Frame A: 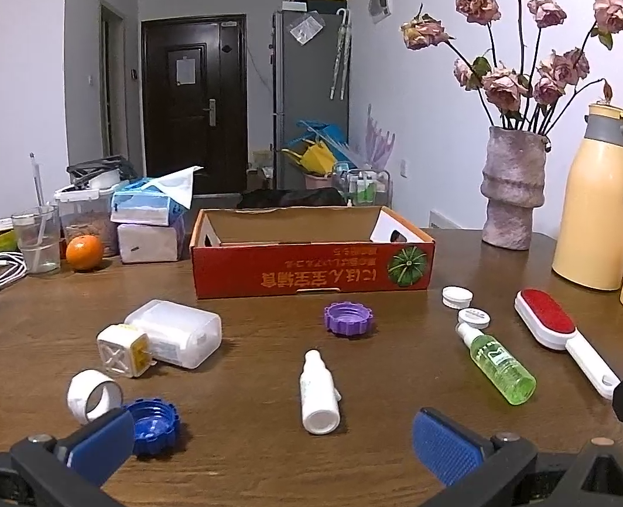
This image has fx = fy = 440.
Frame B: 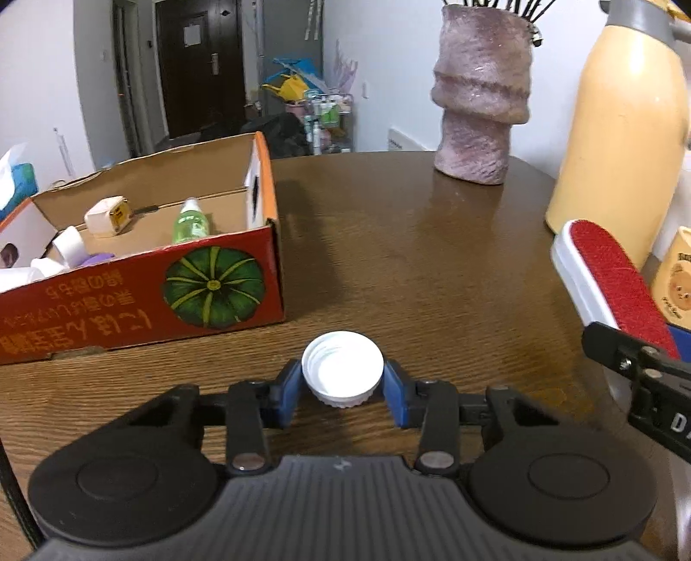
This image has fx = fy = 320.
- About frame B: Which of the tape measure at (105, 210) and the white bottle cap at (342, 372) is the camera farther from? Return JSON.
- {"answer": "tape measure"}
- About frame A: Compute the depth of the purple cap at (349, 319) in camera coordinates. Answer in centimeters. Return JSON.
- {"answer_cm": 49.1}
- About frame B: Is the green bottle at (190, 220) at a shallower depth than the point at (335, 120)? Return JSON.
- {"answer": true}
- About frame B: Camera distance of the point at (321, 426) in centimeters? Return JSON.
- {"answer_cm": 14.9}
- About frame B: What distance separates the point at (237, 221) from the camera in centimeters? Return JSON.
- {"answer_cm": 30.2}
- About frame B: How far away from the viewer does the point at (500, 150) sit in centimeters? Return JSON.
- {"answer_cm": 36.3}
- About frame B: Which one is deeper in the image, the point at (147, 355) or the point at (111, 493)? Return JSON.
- {"answer": "point at (147, 355)"}
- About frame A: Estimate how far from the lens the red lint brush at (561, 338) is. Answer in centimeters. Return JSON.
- {"answer_cm": 44.1}
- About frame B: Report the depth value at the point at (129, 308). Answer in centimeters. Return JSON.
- {"answer_cm": 15.8}
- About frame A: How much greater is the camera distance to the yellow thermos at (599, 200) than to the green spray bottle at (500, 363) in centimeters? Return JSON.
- {"answer_cm": 23.1}
